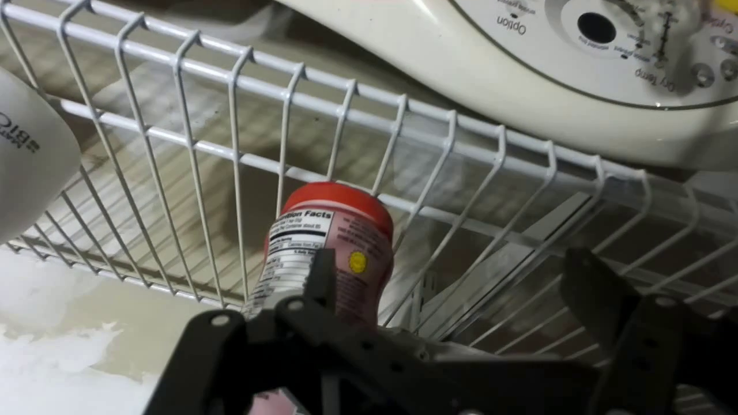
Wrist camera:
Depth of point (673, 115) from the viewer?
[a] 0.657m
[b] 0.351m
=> b
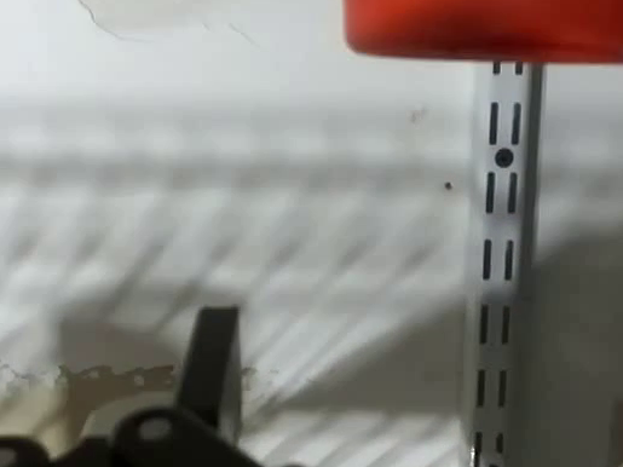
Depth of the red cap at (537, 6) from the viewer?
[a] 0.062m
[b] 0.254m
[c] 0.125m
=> c
